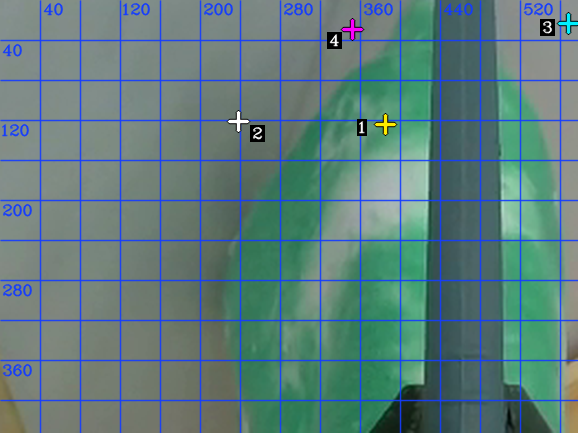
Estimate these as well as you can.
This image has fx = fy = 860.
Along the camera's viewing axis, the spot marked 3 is 17.4 inches out.
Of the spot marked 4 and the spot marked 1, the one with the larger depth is the spot marked 4.
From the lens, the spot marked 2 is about 14.8 inches away.
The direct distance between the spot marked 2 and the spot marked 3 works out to 7.4 inches.
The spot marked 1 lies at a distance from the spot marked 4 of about 5.3 inches.
